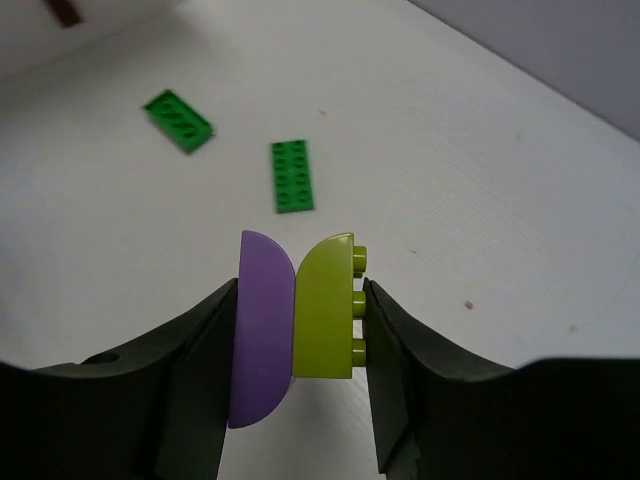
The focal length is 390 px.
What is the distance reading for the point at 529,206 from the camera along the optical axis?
1.030 ft

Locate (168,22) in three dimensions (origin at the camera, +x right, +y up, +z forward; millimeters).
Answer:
(-160, 235, 408)

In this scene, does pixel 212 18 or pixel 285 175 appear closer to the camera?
pixel 285 175

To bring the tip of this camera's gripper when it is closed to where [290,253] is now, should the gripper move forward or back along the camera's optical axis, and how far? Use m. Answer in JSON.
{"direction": "forward", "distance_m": 0.155}

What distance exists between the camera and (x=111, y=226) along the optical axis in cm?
31.8

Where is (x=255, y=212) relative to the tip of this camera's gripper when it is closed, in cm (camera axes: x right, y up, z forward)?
(-4.6, 4.4, 16.9)

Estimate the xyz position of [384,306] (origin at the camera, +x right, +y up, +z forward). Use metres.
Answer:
(0.019, -0.018, 0.115)

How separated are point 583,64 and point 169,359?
395mm

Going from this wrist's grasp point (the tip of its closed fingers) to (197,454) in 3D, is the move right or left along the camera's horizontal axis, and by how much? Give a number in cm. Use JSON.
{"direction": "left", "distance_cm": 2.2}

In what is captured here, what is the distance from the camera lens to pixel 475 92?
360mm

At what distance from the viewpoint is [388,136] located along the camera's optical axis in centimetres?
34.4

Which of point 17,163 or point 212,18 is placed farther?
point 212,18

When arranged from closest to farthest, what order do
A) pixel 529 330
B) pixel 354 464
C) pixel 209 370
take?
pixel 209 370 < pixel 354 464 < pixel 529 330

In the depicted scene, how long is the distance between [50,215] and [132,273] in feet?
0.31

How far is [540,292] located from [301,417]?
19.4 cm

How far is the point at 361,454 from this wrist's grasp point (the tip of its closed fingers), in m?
0.16

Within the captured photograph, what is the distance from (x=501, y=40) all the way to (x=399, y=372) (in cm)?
39.1

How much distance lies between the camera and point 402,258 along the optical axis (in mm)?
301

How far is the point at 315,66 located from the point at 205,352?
0.35 meters

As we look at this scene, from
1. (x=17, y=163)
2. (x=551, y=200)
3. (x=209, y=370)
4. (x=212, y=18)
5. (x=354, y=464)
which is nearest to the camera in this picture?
(x=209, y=370)

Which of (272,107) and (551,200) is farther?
(272,107)

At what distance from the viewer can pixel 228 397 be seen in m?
0.12

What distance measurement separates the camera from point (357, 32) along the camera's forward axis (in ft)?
1.29

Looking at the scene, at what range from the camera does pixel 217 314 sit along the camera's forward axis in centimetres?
10.7

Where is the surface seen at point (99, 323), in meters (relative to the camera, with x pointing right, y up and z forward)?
(-0.164, -0.057, 0.288)

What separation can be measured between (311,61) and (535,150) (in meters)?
0.22

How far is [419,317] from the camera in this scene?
283 mm
